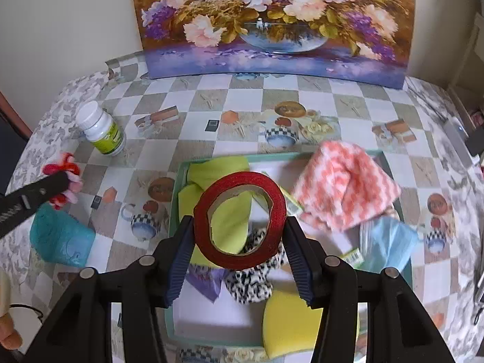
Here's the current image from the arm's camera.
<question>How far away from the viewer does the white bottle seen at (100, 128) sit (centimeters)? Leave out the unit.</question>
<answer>28.8</answer>
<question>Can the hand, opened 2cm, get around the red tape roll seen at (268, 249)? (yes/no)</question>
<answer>No.</answer>
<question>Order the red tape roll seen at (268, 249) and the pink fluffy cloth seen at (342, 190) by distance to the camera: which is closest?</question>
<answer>red tape roll</answer>
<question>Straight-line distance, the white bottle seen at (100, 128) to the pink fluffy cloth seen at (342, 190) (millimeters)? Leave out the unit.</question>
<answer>366</answer>
